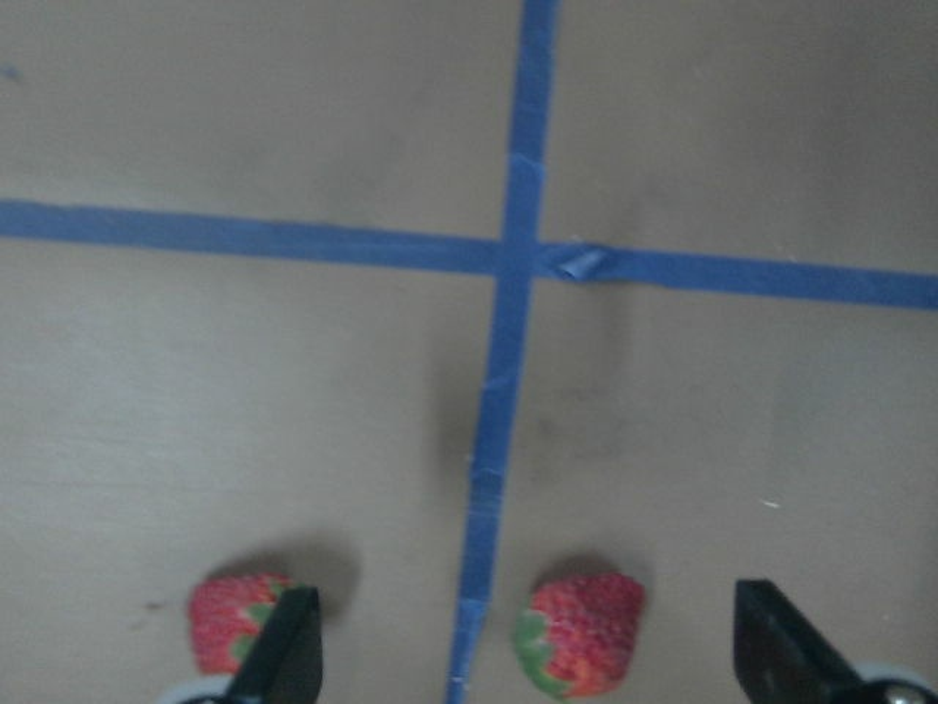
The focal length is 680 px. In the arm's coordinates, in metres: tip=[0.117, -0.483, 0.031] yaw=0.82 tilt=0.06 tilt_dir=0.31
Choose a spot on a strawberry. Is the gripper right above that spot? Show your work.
Strawberry: pixel (578, 627)
Spot straight below the gripper: (506, 533)
Offset right in the picture ≈ 0.016 m
Offset up in the picture ≈ -0.015 m
Picture right, in the arm's axes = (cos(yaw), sin(yaw)) = (cos(0.82), sin(0.82)) = (0.682, 0.731)
Picture up, in the arm's axes = (-sin(yaw), cos(yaw)) = (-0.731, 0.682)
Move = offset right × picture right + offset up × picture up = 0.016 × (0.682, 0.731) + (-0.015) × (-0.731, 0.682) = (0.022, 0.001) m
Goal = tip + move = (0.117, -0.483) + (0.022, 0.001) = (0.139, -0.482) m
Distance to move = √(0.022² + 0.001²) = 0.022 m
Lined up (within 0.02 m)? 0.022 ≥ 0.02, so no
